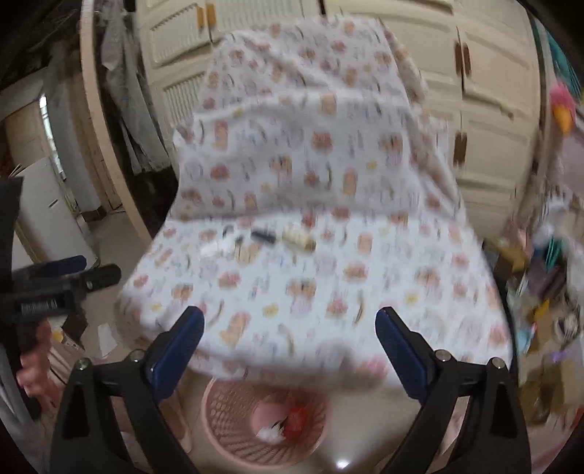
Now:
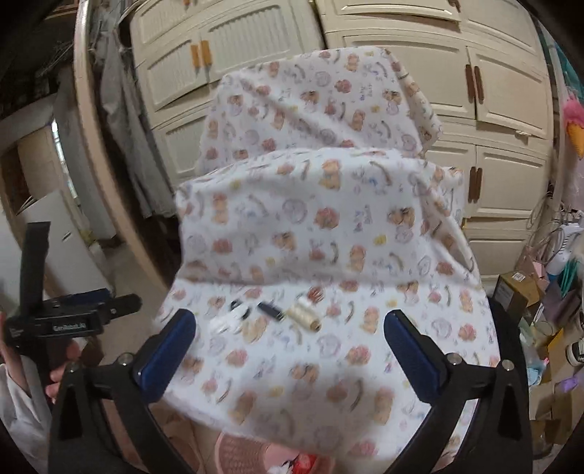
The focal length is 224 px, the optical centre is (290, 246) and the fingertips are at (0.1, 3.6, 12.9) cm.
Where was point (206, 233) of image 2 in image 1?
[204, 161]
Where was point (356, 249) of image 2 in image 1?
[349, 173]
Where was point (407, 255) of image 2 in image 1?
[397, 182]
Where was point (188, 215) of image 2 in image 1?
[189, 144]
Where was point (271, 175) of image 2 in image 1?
[272, 103]
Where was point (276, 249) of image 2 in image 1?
[273, 173]
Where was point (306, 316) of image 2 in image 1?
[301, 236]
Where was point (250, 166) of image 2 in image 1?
[252, 99]
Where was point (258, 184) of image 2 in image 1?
[260, 111]
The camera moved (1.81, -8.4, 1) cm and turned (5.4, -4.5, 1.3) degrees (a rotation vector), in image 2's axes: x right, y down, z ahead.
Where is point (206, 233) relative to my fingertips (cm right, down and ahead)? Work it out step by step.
Same point in image 1: (204, 161)
Lens distortion: too large to triangulate
Estimated depth ≈ 33.1 cm
Right of the camera ≈ -13.1 cm
Down from the camera ≈ -2.0 cm
From the fingertips = (right, down, depth) - fingertips = (-13.1, -2.0, 33.1) - (0.1, 3.6, 12.9) = (-13.2, -5.6, 20.2) cm
Would closing now pinch that exact spot? no
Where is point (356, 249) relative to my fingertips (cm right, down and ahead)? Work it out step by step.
Same point in image 1: (349, 173)
Lens distortion: too large to triangulate
Estimated depth ≈ 30.5 cm
Right of the camera ≈ 9.3 cm
Down from the camera ≈ 0.5 cm
From the fingertips = (right, down, depth) - fingertips = (9.3, 0.5, 30.5) - (0.1, 3.6, 12.9) = (9.2, -3.1, 17.6) cm
Would closing now pinch that exact spot? no
